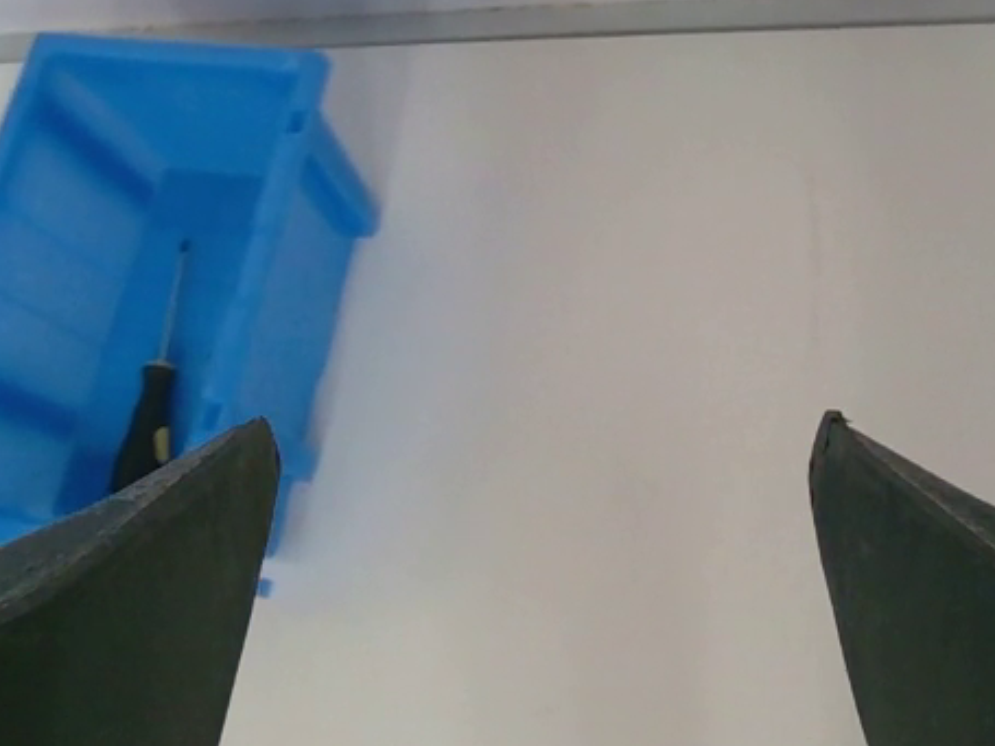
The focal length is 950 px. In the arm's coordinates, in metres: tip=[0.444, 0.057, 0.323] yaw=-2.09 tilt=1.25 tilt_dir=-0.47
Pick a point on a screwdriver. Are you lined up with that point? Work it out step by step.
Screwdriver: at (151, 418)
Where the gripper would land if lowered straight down: (641, 605)
Offset right in the image ≈ -0.247 m
Offset up in the image ≈ 0.092 m
Image right, in the arm's axes = (cos(yaw), sin(yaw)) = (cos(-2.09), sin(-2.09)) = (-0.496, -0.868)
Image up, in the arm's axes = (-sin(yaw), cos(yaw)) = (0.868, -0.496)
Move = offset right * image right + offset up * image up = -0.247 * (-0.496, -0.868) + 0.092 * (0.868, -0.496) = (0.202, 0.169) m
New position = tip + move = (0.444, 0.057) + (0.202, 0.169) = (0.646, 0.226) m
Distance to move = sqrt(0.202^2 + 0.169^2) = 0.263 m
Lined up (within 0.02 m)? 0.263 >= 0.02, so no
